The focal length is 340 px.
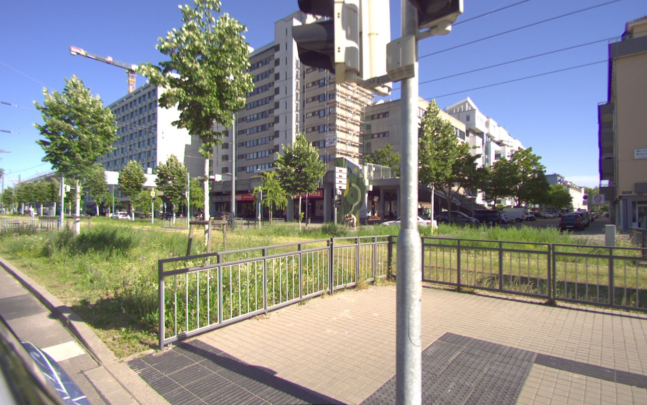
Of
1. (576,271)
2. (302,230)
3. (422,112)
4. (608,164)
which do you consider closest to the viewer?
(422,112)

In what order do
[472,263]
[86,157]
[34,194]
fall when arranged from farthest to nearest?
[34,194] > [86,157] > [472,263]

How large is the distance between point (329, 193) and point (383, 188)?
859 centimetres

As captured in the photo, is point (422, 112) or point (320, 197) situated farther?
point (320, 197)

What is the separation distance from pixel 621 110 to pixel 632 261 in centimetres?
2519

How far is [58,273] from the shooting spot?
7377 millimetres

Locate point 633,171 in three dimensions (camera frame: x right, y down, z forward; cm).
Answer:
(2520, -234, 2688)

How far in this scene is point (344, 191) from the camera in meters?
41.7

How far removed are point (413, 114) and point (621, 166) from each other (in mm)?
35026

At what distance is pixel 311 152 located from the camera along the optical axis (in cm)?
2137

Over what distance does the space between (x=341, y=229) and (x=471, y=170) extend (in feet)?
68.1

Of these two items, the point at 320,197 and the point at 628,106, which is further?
the point at 320,197

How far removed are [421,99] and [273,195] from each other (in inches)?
1560

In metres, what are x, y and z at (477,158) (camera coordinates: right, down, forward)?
(18.14, -4.71, 38.28)

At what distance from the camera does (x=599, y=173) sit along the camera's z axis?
41029mm

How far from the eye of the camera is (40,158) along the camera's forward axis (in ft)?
39.2

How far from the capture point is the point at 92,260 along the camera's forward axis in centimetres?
830

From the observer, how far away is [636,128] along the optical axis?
88.0ft

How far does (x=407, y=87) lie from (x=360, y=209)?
38.2m

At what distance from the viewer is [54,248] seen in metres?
9.56

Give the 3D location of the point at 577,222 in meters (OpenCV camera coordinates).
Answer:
(23.52, 1.84, 30.52)

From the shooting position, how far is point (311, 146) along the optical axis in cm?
2149

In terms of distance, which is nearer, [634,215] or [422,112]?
[422,112]
